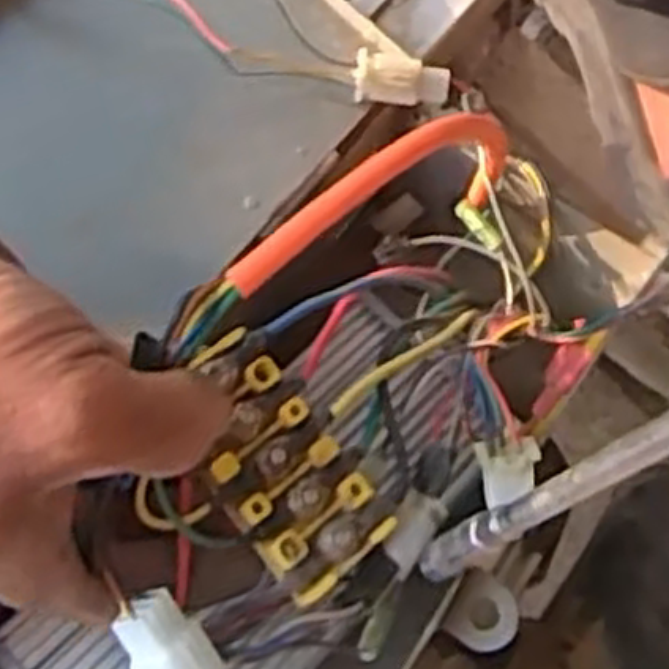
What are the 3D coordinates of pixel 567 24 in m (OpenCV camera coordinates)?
(0.100, -0.133, 0.472)

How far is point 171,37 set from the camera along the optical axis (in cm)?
42.0

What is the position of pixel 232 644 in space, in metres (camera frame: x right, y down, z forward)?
(-0.029, 0.088, 0.349)

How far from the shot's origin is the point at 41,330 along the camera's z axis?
268 mm

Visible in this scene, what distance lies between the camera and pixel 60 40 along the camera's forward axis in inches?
15.98

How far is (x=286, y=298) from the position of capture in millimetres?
380

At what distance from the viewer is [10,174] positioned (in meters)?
0.388

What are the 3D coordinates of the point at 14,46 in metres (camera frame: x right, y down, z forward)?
(-0.112, -0.101, 0.398)

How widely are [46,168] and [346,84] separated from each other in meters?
0.116

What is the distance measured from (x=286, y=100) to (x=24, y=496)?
195 mm

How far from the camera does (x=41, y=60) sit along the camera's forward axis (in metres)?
0.402

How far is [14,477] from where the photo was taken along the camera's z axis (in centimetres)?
27.7

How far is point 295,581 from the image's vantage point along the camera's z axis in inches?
13.81

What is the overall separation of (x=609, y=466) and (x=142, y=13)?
24.7 centimetres

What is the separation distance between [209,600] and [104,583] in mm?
41

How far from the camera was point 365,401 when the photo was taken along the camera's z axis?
0.394 meters
